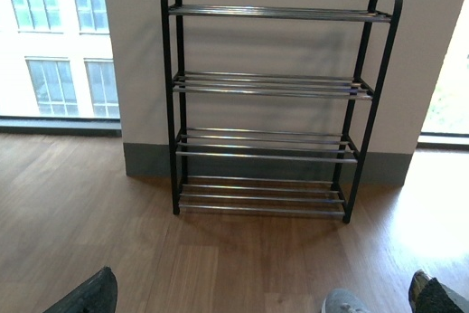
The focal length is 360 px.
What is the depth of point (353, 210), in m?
1.06
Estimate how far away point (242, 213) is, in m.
1.02
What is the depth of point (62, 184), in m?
1.15
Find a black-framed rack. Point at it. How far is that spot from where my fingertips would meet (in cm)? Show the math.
Where the fingertips would meet: at (258, 280), depth: about 10.2 cm
Black-framed rack: at (214, 192), depth: about 113.5 cm
Forward = object depth - fingertip depth = 113.5 - 10.2 = 103.3 cm
Right of the fingertips: about -4.9 cm
Down from the fingertips: about -5.9 cm
Distance = sqrt(forward^2 + right^2 + down^2) = sqrt(103.3^2 + (-4.9)^2 + (-5.9)^2) = 103.6 cm
